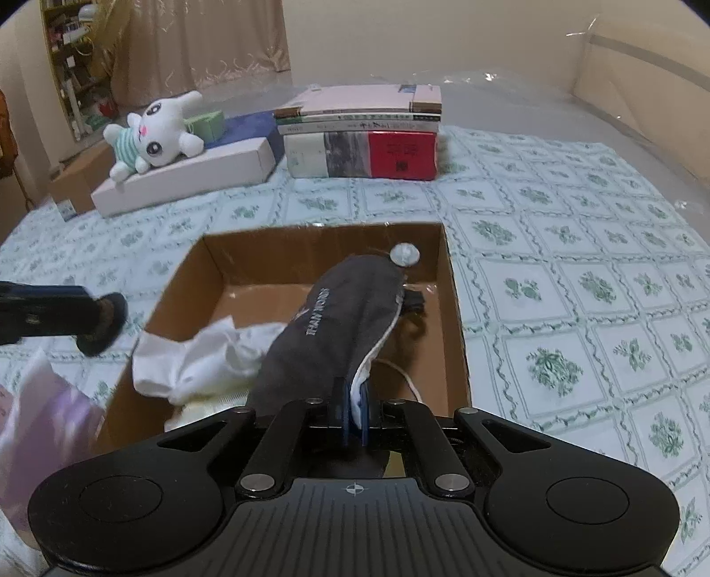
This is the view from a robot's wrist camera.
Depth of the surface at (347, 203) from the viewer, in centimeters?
39.8
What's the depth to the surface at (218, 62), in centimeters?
149.0
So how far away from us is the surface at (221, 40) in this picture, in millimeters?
1384
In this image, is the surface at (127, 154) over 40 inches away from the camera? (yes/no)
No.
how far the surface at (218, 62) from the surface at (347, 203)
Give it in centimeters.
192.1
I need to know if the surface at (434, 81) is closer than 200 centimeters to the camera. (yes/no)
Yes.
